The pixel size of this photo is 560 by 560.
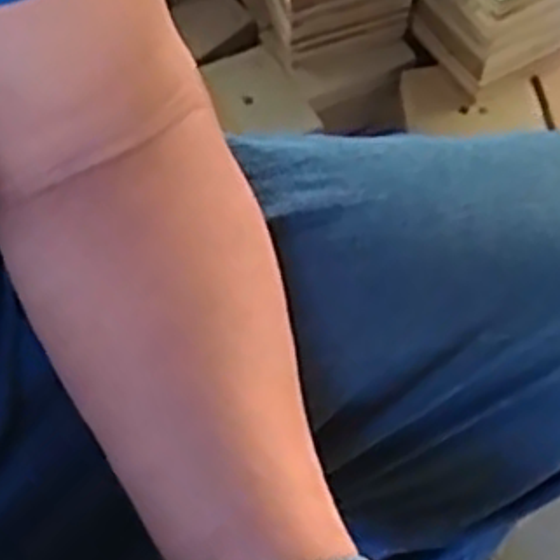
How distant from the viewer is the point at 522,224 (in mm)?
423

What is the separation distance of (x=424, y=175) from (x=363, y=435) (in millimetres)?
116

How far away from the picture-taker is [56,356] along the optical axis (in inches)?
15.41

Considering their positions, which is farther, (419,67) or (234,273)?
(419,67)

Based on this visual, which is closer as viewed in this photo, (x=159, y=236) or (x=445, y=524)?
(x=159, y=236)

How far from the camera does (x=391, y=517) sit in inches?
18.11

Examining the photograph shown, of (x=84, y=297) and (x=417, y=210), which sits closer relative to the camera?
(x=84, y=297)

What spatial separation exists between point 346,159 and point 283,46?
0.319 metres

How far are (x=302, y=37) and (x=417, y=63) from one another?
9.2 cm

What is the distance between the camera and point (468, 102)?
0.726m

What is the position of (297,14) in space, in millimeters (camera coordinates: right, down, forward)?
(11, -179, 703)

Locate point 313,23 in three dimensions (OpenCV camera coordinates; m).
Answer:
(0.022, -0.179, 0.726)

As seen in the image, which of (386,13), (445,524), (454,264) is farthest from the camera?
(386,13)

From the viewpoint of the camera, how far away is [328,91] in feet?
2.469

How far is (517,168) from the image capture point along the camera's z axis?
439 millimetres

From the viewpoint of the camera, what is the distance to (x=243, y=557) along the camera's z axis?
0.354m

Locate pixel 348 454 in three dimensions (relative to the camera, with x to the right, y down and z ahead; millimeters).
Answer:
(29, 76, 432)

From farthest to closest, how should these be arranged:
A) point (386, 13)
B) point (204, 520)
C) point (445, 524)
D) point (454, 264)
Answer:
point (386, 13) > point (445, 524) > point (454, 264) > point (204, 520)

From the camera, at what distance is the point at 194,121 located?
389 mm

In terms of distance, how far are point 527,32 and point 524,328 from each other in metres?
0.338

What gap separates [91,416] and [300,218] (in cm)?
12.3

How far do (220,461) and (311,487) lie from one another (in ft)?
0.117

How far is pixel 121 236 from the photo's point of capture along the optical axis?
0.368 metres
